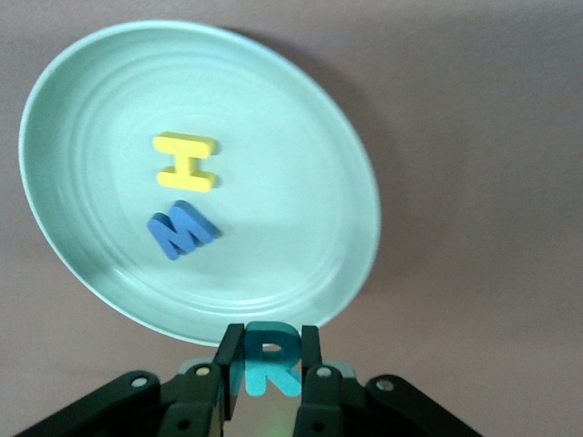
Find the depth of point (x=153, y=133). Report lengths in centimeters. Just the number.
19.6
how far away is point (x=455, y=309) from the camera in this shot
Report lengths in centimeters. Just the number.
23.9
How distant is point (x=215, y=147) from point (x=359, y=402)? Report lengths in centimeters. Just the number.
14.5
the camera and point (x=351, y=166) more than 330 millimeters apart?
no
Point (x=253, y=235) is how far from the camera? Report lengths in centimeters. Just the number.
22.2
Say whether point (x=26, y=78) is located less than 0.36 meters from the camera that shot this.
yes
